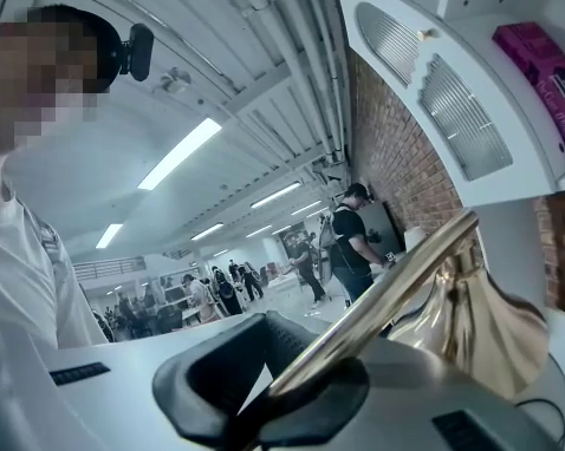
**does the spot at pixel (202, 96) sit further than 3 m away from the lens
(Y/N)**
N

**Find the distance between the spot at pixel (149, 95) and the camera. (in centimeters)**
106.9 cm

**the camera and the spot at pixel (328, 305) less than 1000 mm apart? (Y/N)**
N

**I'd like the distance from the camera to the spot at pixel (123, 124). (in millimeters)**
1167 mm

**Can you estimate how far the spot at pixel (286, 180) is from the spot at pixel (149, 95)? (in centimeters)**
292.5 cm

